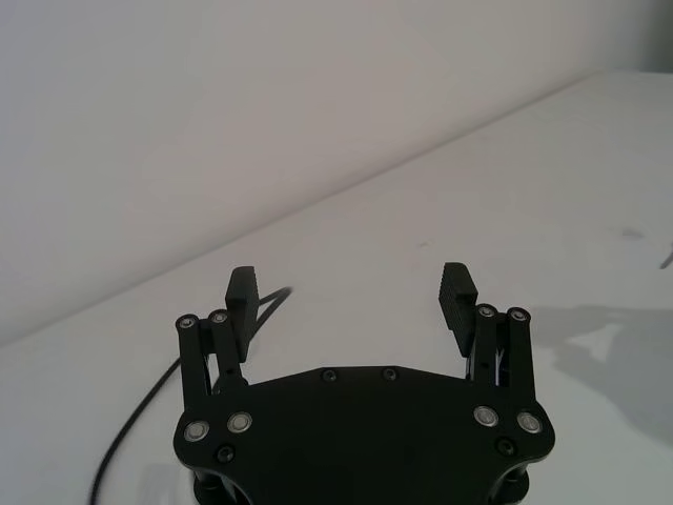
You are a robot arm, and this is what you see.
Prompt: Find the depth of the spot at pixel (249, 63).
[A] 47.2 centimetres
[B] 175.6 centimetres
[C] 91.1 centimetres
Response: [A]

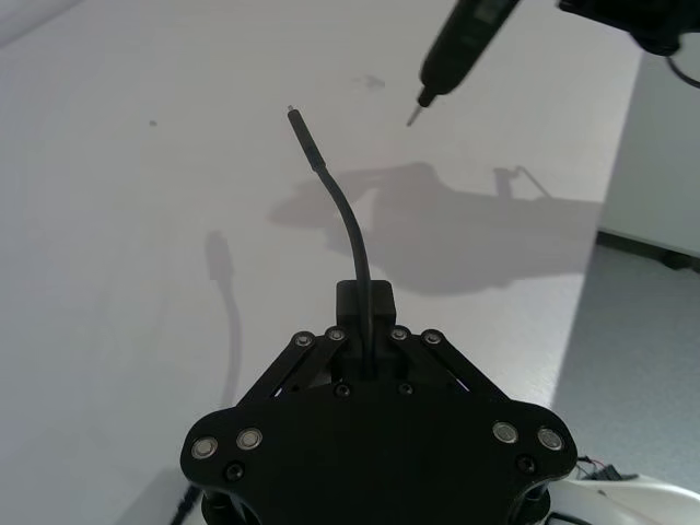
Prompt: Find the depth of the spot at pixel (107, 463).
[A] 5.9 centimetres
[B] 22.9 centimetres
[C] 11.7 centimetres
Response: [B]

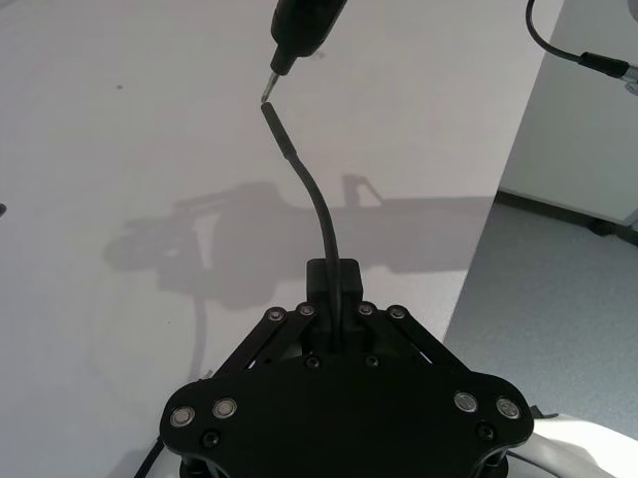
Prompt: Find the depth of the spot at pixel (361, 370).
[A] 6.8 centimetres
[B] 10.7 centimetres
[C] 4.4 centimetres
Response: [B]

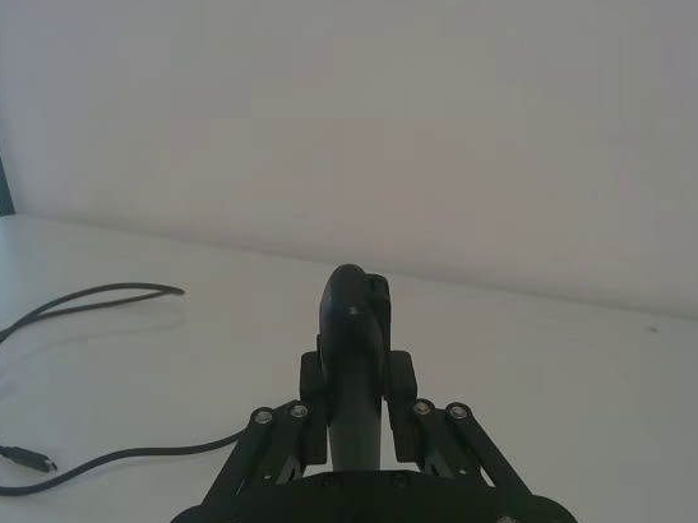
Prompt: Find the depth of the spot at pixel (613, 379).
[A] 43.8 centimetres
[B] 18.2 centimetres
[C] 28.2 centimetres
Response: [A]

